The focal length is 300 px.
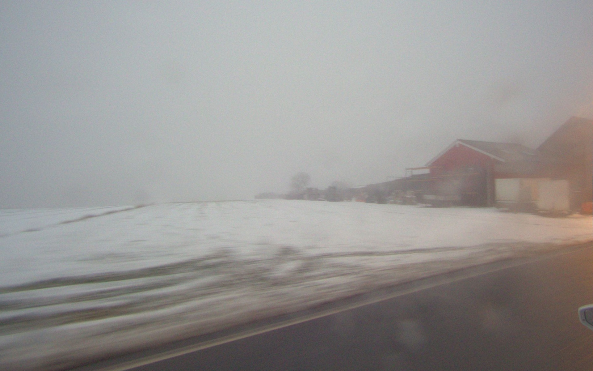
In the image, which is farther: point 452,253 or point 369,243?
point 369,243

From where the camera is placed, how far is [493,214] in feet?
63.4

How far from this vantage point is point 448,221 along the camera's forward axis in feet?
49.5

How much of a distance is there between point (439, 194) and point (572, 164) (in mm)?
23898

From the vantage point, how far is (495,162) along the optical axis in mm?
30588

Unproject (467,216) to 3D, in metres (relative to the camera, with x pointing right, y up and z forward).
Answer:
(9.94, -1.63, 17.90)

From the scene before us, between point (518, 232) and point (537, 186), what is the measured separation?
1313 cm

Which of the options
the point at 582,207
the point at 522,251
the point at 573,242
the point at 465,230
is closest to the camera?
the point at 522,251

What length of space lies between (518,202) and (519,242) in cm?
1910

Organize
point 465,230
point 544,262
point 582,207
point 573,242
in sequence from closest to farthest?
point 544,262 < point 573,242 < point 465,230 < point 582,207

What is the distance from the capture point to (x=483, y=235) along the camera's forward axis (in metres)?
9.95

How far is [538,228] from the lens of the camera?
12.2 meters

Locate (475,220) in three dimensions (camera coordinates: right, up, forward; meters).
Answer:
(8.78, -1.59, 15.14)

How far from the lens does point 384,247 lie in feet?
27.6

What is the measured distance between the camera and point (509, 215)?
18960 mm

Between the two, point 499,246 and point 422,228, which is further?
point 422,228

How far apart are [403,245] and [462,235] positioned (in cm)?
294

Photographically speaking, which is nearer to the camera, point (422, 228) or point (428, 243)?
point (428, 243)

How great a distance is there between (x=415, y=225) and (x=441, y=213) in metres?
8.92

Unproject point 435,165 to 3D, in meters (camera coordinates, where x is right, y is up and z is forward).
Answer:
(17.03, 2.69, 37.76)

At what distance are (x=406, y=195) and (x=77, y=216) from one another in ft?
99.2

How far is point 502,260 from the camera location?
699 cm

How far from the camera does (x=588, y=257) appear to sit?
23.1 ft
